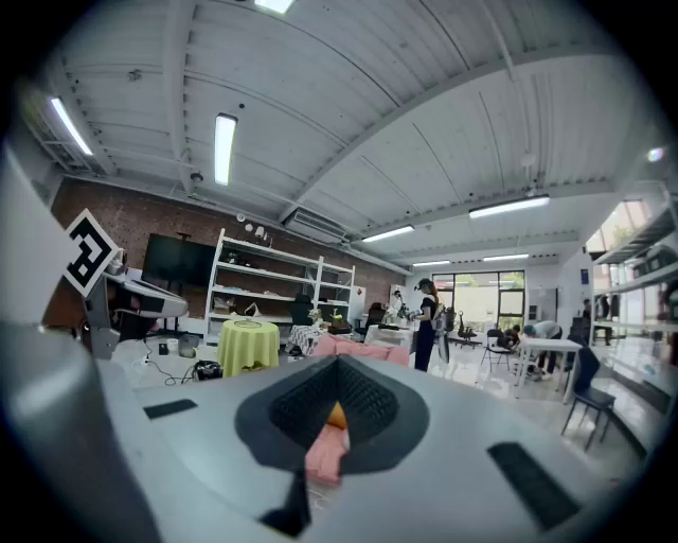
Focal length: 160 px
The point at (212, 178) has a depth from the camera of 2.1 metres.
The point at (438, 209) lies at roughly 2.5 metres from the camera.
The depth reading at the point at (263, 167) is 2.0 metres.
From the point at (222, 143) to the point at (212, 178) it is 1.5 metres.
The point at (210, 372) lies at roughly 1.3 metres from the camera.
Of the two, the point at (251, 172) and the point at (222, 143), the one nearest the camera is the point at (222, 143).
